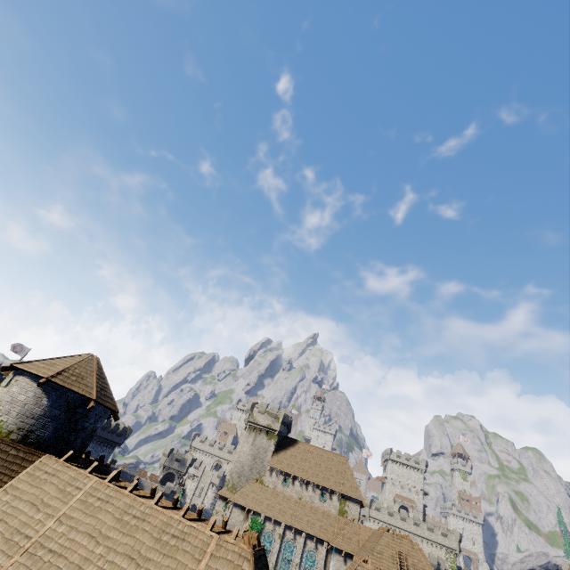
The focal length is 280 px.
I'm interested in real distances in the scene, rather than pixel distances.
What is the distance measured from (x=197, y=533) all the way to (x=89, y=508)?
4509mm

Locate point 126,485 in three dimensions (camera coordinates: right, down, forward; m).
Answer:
(-7.73, 9.82, 13.94)

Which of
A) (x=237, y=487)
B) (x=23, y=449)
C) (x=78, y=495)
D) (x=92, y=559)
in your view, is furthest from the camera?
(x=237, y=487)

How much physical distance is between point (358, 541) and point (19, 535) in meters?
39.5

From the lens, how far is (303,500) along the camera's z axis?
1719 inches

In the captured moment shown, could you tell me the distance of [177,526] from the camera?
435 inches

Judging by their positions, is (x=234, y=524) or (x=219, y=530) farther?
(x=234, y=524)

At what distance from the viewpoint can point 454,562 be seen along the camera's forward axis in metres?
63.9

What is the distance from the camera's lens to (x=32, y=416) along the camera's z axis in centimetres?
1366

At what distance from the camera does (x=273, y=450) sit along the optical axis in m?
48.4

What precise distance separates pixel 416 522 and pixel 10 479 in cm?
8563

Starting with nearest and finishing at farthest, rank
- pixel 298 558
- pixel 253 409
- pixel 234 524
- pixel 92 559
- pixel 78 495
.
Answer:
1. pixel 92 559
2. pixel 78 495
3. pixel 298 558
4. pixel 234 524
5. pixel 253 409

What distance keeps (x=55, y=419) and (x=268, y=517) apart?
125ft

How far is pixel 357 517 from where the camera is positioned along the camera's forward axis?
4178cm

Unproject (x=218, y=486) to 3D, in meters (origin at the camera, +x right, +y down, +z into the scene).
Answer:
(-16.85, 51.23, 72.38)

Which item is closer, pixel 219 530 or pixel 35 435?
pixel 219 530

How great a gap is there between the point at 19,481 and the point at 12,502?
97 centimetres

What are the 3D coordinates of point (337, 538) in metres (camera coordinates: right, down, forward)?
(6.60, 32.09, 36.09)

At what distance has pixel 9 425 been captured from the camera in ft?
43.4

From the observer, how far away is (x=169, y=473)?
6556 centimetres

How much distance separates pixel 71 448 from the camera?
48.0 ft

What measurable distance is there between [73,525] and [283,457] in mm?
43088
